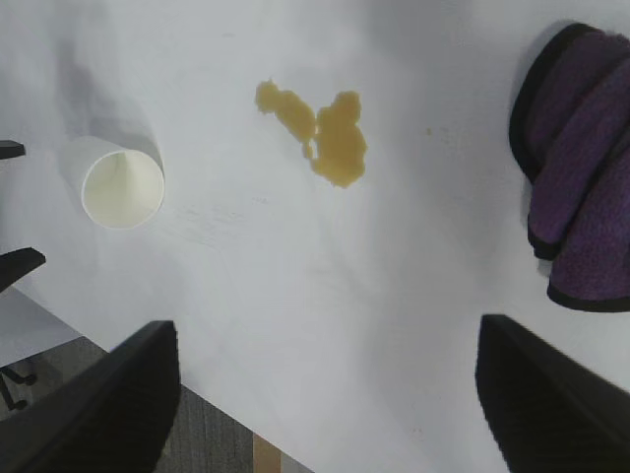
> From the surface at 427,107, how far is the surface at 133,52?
27.6 centimetres.
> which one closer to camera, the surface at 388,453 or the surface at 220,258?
The surface at 388,453.
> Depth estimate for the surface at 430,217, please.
28.6 centimetres.
